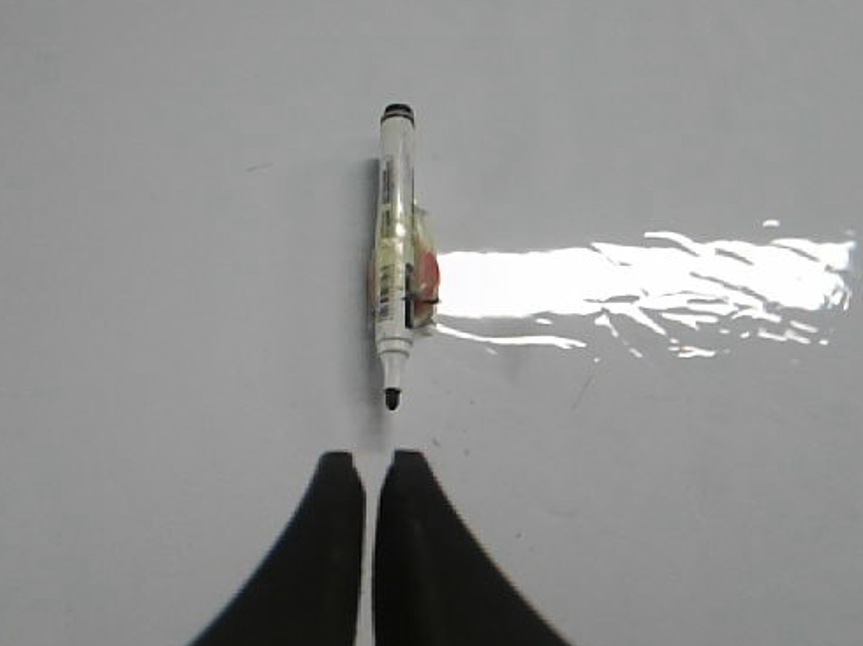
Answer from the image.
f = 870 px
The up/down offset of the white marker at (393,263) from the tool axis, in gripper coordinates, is 48 millimetres down.
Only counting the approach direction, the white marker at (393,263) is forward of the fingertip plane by 228 millimetres.
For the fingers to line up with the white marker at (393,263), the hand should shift 12 millimetres to the right.
